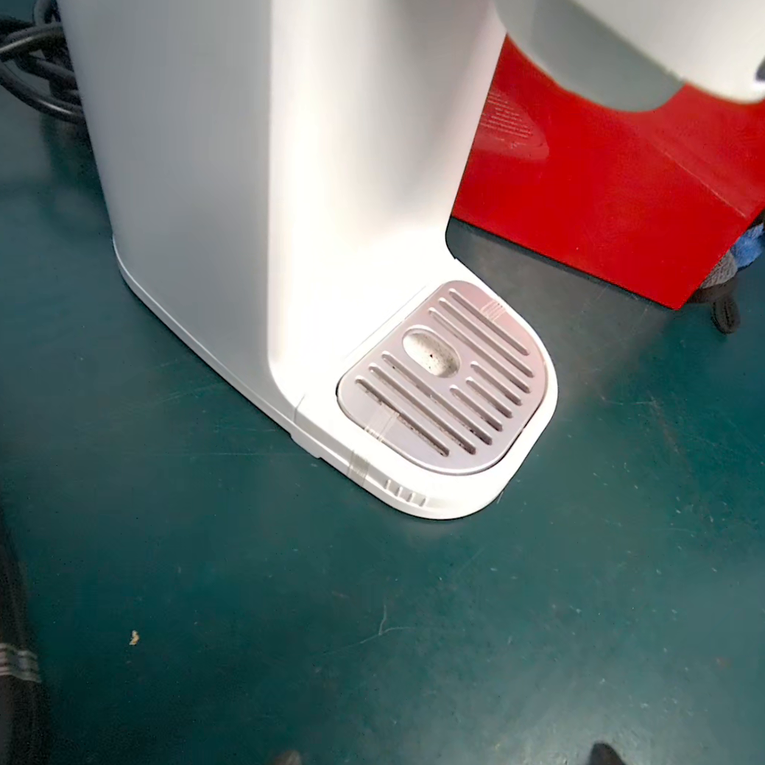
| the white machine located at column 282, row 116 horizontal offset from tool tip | left: 3.8 centimeters |
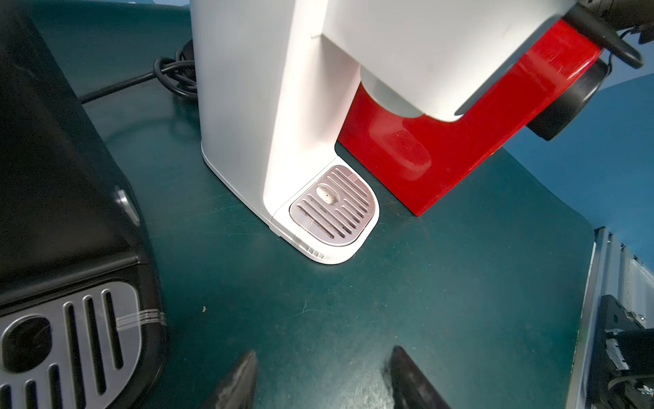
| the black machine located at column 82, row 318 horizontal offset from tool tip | left: 14.5 centimeters |
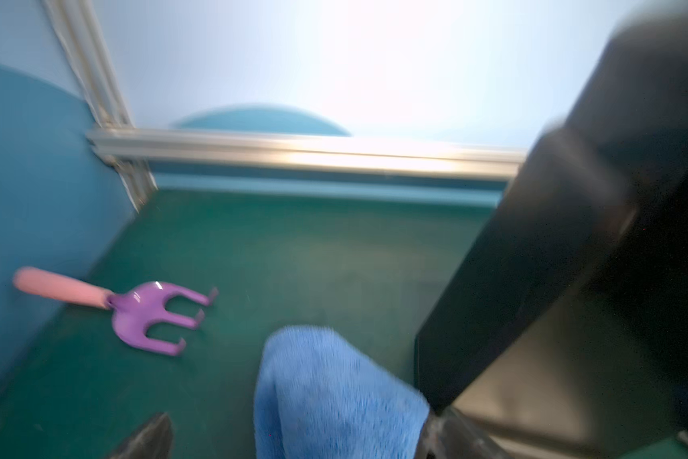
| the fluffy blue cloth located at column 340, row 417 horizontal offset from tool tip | right: 1.8 centimeters |
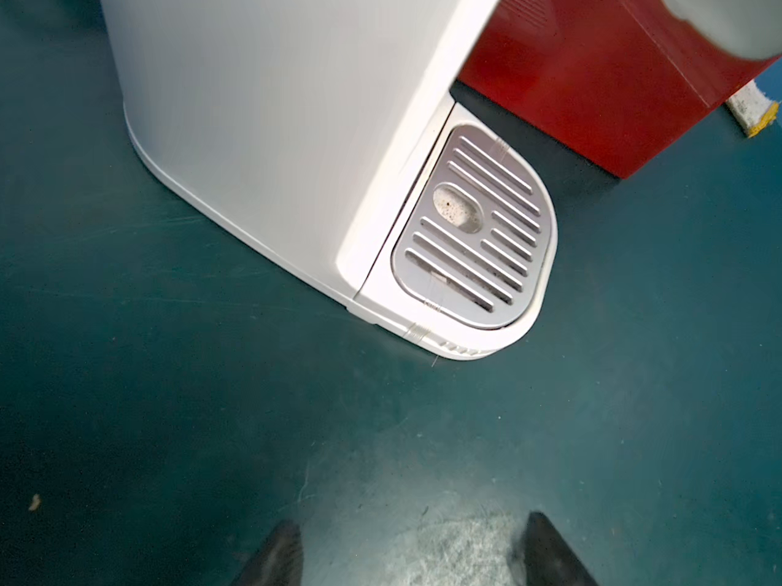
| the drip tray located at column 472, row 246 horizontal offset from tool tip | right: 2.7 centimeters |
